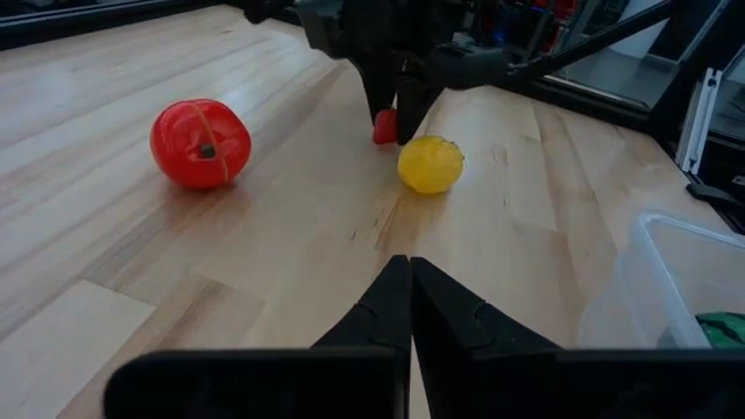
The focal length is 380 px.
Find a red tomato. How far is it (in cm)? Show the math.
Pixel: (200, 139)
Endpoints: (167, 175), (231, 111)
Span in the image = sqrt((231 - 167)^2 + (175 - 111)^2) = 91 px
Actual span: about 5.7 cm
Depth = focal length * actual span / span in the image = 380 * 5.7 / 91 = 23.8 cm
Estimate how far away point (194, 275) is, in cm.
20.2
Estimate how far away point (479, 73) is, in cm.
24.8
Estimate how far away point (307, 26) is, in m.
0.263
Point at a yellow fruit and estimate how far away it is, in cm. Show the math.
Pixel: (431, 158)
Endpoints: (397, 165), (462, 165)
Span in the image = 462 - 397 = 65 px
Actual span: about 5.1 cm
Depth = focal length * actual span / span in the image = 380 * 5.1 / 65 = 29.8 cm
